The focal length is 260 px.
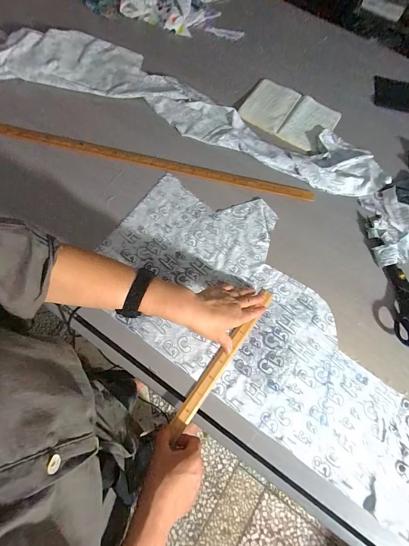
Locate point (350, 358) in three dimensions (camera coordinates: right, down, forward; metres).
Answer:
(0.281, 0.164, 0.493)

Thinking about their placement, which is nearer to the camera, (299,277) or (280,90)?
(299,277)

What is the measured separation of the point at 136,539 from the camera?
11.50 inches

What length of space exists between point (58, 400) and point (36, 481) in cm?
5.7

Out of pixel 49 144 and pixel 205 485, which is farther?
pixel 205 485

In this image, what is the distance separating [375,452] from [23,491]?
1.709ft

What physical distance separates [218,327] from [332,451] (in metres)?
0.297

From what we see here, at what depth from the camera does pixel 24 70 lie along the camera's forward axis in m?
0.699

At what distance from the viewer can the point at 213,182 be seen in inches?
24.60

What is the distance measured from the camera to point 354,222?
23.57 inches

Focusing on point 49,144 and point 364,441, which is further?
point 49,144

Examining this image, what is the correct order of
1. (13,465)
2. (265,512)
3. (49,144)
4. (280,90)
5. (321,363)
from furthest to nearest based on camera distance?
(265,512), (280,90), (49,144), (321,363), (13,465)

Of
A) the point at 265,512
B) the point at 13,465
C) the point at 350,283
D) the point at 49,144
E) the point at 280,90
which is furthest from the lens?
the point at 265,512

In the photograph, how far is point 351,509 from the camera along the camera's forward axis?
41.1 centimetres

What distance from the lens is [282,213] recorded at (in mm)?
603

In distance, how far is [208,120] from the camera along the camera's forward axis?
0.685m

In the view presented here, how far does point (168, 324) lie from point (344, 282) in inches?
14.98

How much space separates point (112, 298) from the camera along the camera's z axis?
1.148 feet

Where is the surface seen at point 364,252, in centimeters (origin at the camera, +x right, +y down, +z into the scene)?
(35.6, -4.5, 57.1)

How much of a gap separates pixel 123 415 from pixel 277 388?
265 millimetres

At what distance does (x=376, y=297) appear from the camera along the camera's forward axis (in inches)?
20.91

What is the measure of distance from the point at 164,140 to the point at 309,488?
80.4 cm

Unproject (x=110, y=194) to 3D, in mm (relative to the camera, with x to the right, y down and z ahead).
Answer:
(-217, -181, 597)
